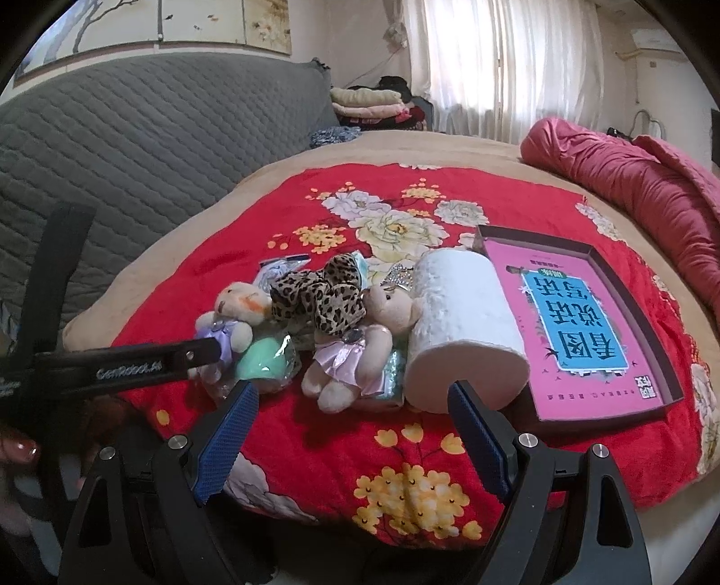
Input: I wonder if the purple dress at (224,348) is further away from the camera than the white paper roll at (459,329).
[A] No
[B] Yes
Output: [B]
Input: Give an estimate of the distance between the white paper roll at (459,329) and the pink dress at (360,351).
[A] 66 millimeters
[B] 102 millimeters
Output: [A]
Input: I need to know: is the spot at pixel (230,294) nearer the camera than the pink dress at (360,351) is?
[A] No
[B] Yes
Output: [A]
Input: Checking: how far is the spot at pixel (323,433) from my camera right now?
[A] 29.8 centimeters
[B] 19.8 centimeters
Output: [B]
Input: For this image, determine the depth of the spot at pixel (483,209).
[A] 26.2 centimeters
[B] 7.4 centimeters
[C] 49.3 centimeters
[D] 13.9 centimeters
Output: [C]
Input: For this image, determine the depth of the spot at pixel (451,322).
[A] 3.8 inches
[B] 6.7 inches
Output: [B]
